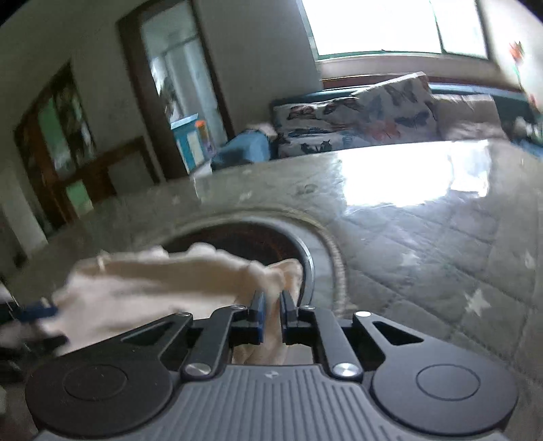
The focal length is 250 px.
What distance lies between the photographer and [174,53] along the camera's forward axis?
307.9 centimetres

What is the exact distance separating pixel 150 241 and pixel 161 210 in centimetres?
11.2

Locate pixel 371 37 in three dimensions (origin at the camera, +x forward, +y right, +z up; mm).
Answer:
(1744, 974, 1953)

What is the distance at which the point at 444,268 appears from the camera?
0.561ft

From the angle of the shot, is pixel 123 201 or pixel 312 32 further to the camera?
pixel 312 32

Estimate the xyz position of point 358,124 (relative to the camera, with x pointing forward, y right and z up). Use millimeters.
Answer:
(1444, 558, 726)

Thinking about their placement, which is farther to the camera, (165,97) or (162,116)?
(165,97)

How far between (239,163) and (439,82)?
5.967ft

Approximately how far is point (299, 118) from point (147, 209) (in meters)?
1.38

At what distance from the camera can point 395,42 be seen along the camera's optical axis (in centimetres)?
170.3

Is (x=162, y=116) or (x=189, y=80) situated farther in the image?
(x=189, y=80)

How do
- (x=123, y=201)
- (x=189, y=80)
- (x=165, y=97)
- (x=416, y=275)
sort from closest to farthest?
(x=416, y=275), (x=123, y=201), (x=165, y=97), (x=189, y=80)

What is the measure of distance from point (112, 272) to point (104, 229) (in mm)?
256

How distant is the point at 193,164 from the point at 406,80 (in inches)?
104.76

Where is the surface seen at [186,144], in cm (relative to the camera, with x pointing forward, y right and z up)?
(292.5, -108.2, 118.0)

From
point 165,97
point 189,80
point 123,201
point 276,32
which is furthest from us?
point 189,80

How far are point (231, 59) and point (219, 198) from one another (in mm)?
1786

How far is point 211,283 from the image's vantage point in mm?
185

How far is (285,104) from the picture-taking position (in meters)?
1.64

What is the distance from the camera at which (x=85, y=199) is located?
3476 mm

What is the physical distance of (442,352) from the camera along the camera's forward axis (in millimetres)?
55

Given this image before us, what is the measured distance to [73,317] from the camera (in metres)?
0.20

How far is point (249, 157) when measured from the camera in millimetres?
1223
